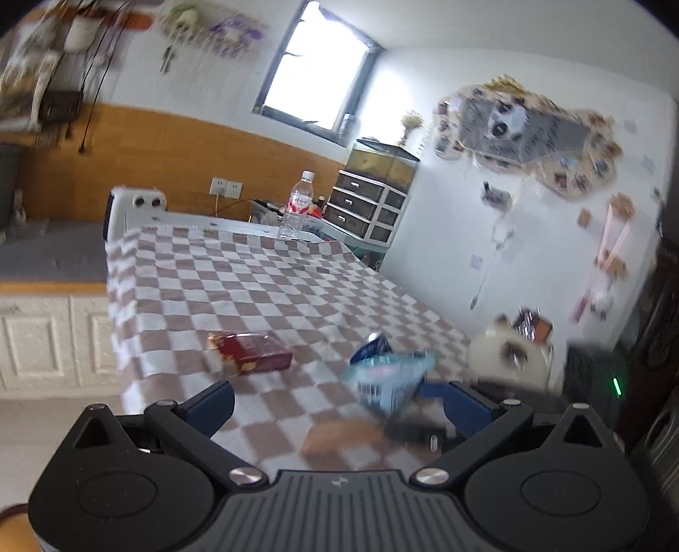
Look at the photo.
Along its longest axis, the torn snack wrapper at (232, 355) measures 102mm.
